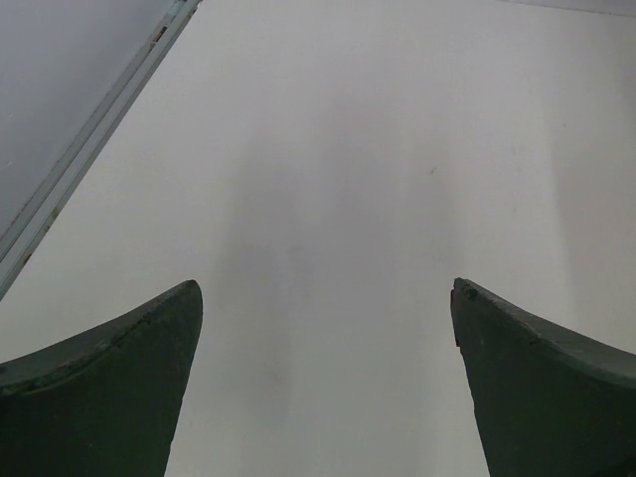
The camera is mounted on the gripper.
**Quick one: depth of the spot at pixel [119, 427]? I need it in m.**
Somewhere near 0.089 m.

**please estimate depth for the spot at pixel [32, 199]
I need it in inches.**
The depth is 12.7 in.

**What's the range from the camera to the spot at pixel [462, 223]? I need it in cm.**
It's roughly 27.7 cm from the lens.

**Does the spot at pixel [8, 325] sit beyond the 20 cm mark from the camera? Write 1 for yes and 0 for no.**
1

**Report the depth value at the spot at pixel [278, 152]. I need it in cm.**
The depth is 31.3 cm.

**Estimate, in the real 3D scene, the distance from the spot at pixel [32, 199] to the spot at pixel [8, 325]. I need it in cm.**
Around 11.9 cm.

